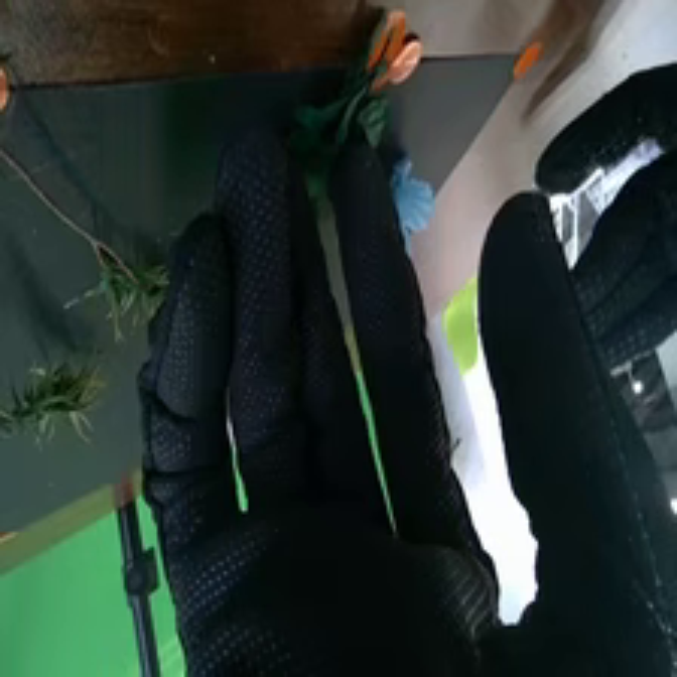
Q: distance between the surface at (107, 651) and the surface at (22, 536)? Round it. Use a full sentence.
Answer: The surface at (107, 651) and the surface at (22, 536) sit about 0.94 m from each other.
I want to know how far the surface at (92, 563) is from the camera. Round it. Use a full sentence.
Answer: Looking through the camera, the surface at (92, 563) is about 1.04 m away.
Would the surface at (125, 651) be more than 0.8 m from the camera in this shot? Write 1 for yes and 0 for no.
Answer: 1
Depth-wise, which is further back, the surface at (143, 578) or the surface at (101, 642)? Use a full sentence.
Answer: For the surface at (143, 578) versus the surface at (101, 642), the deeper object is the surface at (101, 642).
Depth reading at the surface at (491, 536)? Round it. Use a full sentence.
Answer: Relative to the camera, the surface at (491, 536) sits at a depth of 2.90 m.
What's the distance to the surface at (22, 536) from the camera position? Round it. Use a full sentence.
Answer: The camera is separated from the surface at (22, 536) by 0.31 m.
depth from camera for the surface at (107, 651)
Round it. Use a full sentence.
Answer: The surface at (107, 651) sits 1.02 m from the camera.
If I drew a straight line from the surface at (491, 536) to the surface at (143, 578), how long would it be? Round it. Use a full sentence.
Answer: The Euclidean distance from the surface at (491, 536) to the surface at (143, 578) measures 3.02 m.
